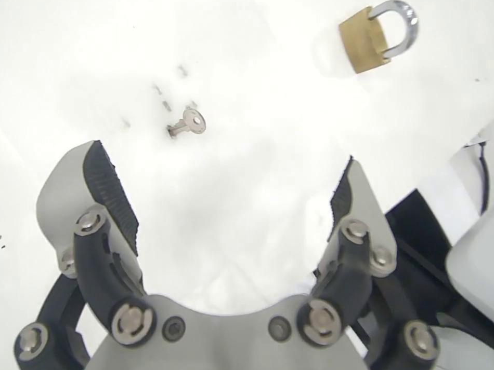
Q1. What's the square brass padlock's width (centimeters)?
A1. Looks like 5.8 cm.

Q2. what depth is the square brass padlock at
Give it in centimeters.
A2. About 18.9 cm.

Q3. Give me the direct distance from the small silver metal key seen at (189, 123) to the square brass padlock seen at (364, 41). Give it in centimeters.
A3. The distance is about 15.0 cm.

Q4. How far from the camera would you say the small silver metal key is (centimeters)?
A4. That's 19.0 cm.

